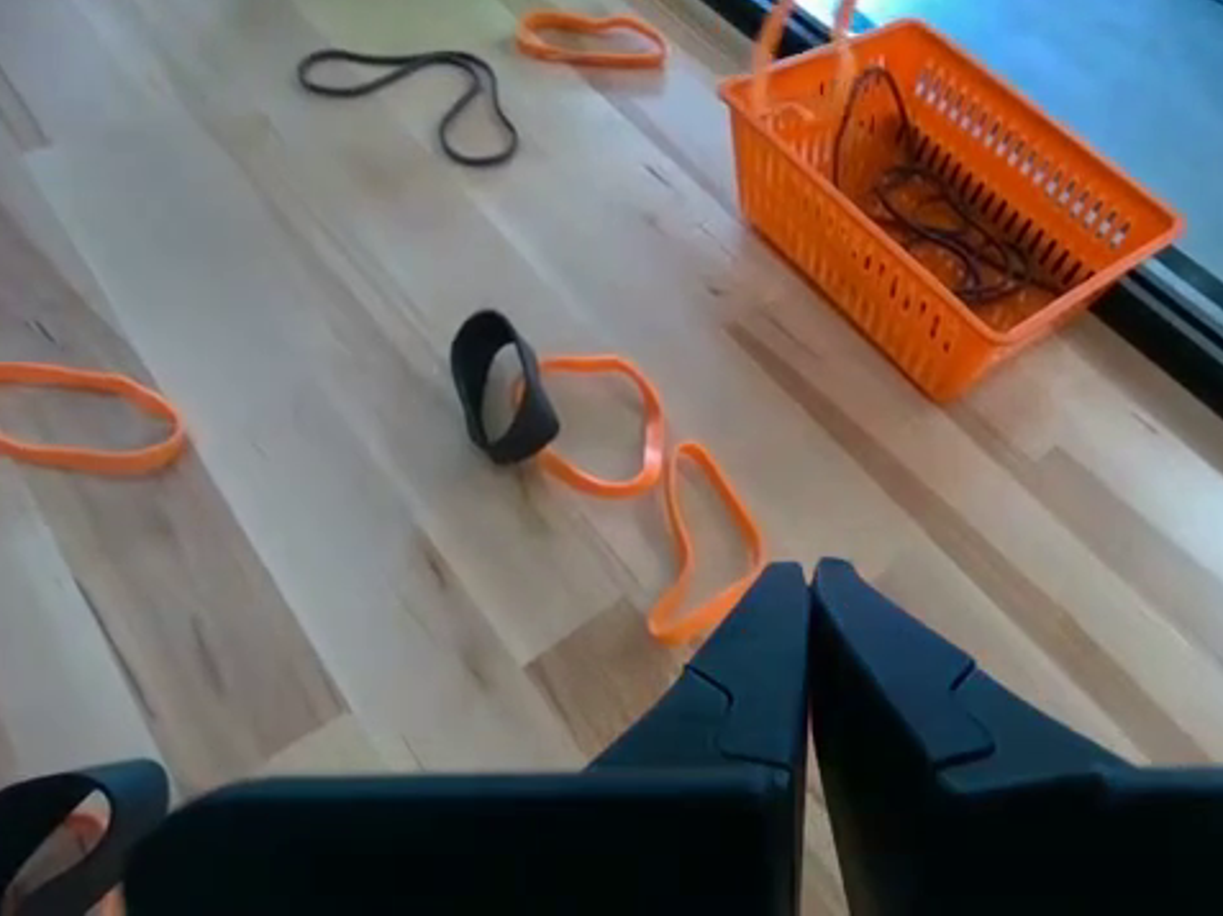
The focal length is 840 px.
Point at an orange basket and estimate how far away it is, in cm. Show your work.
Position in the image: (1055, 198)
Opposite edges: (823, 290), (1014, 93)
Span in the image = √((1014 - 823)² + (290 - 93)²) = 274 px
Actual span ≈ 11.6 cm
Depth = focal length × actual span / span in the image = 840 × 11.6 / 274 = 35.6 cm
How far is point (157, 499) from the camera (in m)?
0.257
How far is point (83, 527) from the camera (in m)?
0.249
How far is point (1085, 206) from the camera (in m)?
0.333
